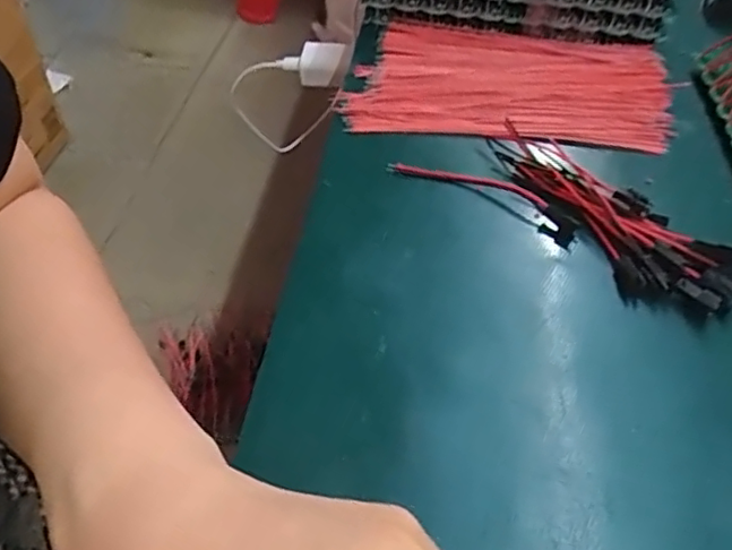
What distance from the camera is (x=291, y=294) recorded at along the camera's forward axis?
0.950ft

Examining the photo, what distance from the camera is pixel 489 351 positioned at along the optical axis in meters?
0.278

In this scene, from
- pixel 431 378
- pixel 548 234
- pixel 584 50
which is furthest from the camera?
pixel 584 50

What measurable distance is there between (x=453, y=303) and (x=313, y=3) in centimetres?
166.2

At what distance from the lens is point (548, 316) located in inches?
11.47

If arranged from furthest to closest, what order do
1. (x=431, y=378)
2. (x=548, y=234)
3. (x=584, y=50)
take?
(x=584, y=50) → (x=548, y=234) → (x=431, y=378)

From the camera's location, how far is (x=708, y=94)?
0.397m

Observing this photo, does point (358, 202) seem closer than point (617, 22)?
Yes

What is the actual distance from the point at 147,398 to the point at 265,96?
982 mm

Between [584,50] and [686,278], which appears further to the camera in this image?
[584,50]

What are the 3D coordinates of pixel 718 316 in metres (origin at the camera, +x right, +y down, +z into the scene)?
(0.155, 0.018, 0.292)

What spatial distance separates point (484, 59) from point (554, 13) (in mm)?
68

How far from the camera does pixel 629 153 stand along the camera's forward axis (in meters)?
0.375

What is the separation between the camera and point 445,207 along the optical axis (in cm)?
33.8

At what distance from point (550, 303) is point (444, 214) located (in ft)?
0.235

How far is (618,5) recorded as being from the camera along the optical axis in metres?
0.430

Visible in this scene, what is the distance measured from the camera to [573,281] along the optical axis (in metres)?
0.308

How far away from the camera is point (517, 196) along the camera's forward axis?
0.341 metres

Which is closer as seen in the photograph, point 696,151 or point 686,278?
point 686,278

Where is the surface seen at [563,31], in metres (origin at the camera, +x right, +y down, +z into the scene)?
(0.130, -0.160, 0.440)

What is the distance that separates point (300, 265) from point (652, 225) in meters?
0.165

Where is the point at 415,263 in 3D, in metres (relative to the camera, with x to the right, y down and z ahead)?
(0.023, -0.005, 0.311)
